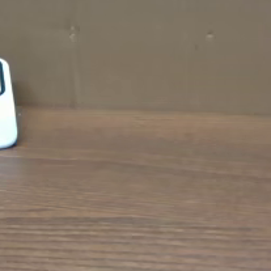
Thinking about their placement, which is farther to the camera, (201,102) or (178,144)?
(201,102)

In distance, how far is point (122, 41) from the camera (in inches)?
23.59

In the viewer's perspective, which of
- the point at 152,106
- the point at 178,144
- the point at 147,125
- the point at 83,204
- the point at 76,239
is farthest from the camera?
the point at 152,106

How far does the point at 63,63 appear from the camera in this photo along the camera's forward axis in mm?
625

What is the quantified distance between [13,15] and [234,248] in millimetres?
439

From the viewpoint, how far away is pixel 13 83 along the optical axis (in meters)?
0.65

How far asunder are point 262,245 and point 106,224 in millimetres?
138

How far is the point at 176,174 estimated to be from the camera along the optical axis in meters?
0.48

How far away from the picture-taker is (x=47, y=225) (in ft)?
1.31

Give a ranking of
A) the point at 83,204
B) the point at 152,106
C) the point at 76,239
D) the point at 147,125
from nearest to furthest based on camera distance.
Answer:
the point at 76,239 < the point at 83,204 < the point at 147,125 < the point at 152,106

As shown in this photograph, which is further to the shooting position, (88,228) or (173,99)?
(173,99)

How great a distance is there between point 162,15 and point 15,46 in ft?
0.74

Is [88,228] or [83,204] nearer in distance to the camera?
[88,228]

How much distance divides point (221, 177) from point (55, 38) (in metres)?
0.31

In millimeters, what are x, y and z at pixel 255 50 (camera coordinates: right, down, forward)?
(158, -114, 582)

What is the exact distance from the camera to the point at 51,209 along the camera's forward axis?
42.0 centimetres

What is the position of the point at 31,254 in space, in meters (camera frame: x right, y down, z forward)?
(-0.090, 0.103, 0.365)

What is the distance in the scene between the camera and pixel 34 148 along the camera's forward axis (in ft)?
1.76

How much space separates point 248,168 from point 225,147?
0.05 meters

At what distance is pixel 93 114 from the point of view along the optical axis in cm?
62.8

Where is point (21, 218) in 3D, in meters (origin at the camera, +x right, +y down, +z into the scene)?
(-0.112, 0.081, 0.409)

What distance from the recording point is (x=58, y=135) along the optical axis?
566 mm

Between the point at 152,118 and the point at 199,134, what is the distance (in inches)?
3.12
